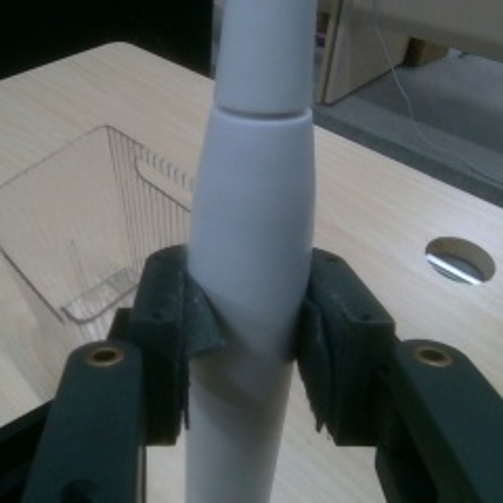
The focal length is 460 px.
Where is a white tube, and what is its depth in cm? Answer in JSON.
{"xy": [252, 198], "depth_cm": 7.8}
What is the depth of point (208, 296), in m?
0.089
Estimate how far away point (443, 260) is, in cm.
35.1
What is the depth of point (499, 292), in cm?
32.9
